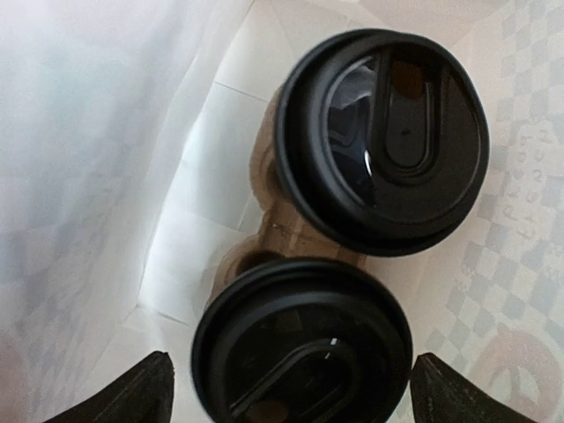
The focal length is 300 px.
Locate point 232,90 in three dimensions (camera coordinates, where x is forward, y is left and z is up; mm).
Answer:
(215, 45, 102)

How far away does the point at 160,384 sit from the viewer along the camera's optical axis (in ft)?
0.277

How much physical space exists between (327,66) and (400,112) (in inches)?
1.18

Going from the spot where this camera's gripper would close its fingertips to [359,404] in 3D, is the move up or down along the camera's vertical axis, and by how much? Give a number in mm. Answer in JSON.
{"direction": "down", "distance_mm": 19}

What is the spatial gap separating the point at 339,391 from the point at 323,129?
0.314 ft

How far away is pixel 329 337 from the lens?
0.098 metres

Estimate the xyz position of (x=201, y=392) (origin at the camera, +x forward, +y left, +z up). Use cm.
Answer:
(9.5, 3.3, -6.5)

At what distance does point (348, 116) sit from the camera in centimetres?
9.5

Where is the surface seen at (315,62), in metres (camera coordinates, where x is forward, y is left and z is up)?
(0.091, -0.009, 0.054)

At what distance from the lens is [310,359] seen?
97mm

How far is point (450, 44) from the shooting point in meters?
0.195

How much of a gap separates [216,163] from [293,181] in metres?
0.142

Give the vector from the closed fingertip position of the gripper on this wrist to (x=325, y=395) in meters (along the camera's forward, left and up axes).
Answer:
(0.006, -0.013, -0.014)

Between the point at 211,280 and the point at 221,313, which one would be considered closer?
the point at 221,313

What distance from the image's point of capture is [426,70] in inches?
3.61

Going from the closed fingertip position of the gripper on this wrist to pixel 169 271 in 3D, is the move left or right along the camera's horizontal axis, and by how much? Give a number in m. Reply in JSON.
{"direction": "left", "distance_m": 0.104}

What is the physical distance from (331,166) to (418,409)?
0.090m

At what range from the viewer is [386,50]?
0.089 meters

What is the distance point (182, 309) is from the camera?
0.795ft

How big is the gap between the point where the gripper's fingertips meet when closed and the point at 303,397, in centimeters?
1.5

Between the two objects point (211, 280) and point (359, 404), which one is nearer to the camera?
point (359, 404)

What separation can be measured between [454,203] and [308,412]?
0.097 m

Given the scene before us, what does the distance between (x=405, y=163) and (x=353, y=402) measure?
0.092 m

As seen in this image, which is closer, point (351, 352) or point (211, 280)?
point (351, 352)

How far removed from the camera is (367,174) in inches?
3.82
